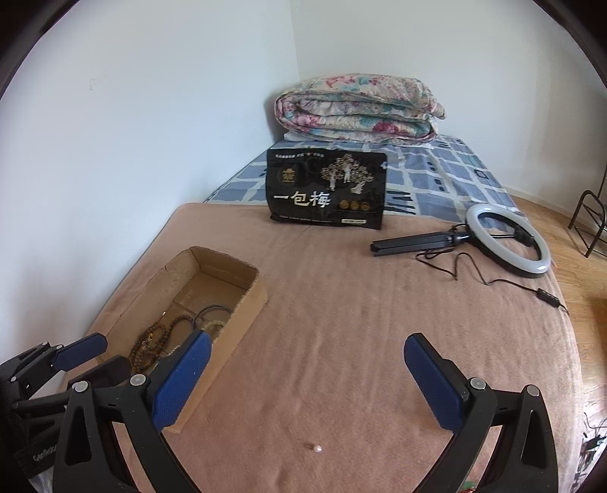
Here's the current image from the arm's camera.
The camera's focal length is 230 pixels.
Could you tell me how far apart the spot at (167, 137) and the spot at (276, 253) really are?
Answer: Roughly 45.3 centimeters in a straight line.
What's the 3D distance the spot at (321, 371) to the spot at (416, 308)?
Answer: approx 16.7 centimeters
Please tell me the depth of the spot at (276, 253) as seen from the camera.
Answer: I'd estimate 43.2 centimeters.
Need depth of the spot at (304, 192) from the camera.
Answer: That's 44.3 centimeters.
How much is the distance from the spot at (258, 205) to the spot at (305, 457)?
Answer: It's about 52.1 centimeters.
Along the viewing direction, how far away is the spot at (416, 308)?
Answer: 31.7 centimeters.
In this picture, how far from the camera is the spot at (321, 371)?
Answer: 27.0 centimeters or so.
